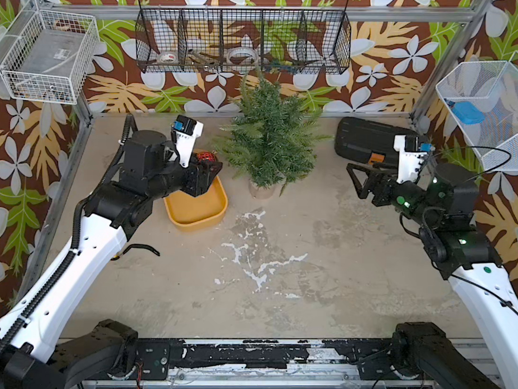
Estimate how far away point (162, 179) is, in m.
0.610
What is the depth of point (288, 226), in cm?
96.2
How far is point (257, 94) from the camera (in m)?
0.740
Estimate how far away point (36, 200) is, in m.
0.976
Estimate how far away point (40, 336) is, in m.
0.399
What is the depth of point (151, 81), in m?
1.167
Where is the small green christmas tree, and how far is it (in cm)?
(265, 120), 78.0 cm
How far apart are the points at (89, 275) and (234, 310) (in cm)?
46.1
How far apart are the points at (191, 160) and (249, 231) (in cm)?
38.6
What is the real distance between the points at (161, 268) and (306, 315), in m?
0.376
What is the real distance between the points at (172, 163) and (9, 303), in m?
0.603
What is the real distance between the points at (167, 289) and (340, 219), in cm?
50.6
